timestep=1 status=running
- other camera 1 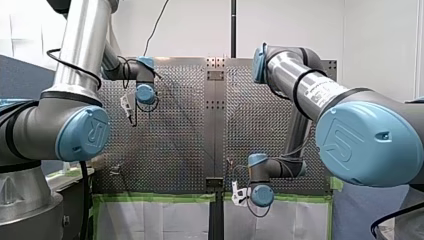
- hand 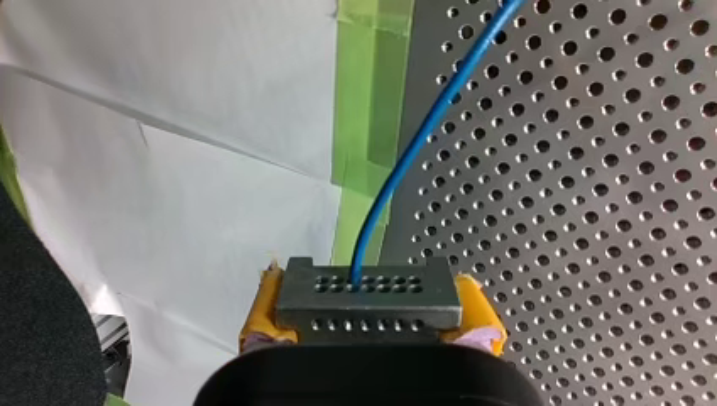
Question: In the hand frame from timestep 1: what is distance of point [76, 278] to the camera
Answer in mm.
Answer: Point [76, 278] is at a depth of 603 mm.

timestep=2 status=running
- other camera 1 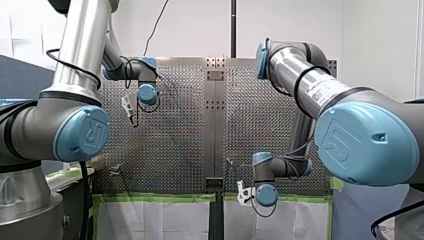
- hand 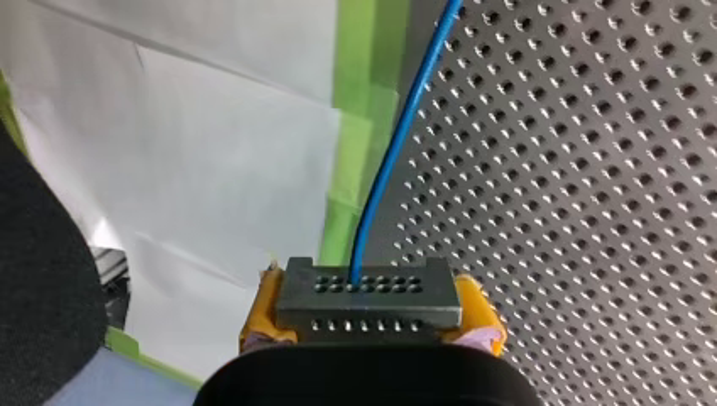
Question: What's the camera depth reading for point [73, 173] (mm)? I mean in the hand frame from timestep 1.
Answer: From where the picture was taken, point [73, 173] is about 519 mm away.

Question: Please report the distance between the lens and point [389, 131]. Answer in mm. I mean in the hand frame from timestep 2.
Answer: Seen from the camera, point [389, 131] lies at a depth of 381 mm.

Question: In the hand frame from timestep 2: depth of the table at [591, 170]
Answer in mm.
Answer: The z-distance from the camera to the table at [591, 170] is 339 mm.

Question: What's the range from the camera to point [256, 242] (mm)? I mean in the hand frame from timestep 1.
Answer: Point [256, 242] appears at a camera distance of 461 mm.

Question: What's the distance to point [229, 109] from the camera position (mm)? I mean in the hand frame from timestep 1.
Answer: In camera coordinates, point [229, 109] has a depth of 405 mm.

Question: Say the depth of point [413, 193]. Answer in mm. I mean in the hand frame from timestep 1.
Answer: The depth of point [413, 193] is 371 mm.

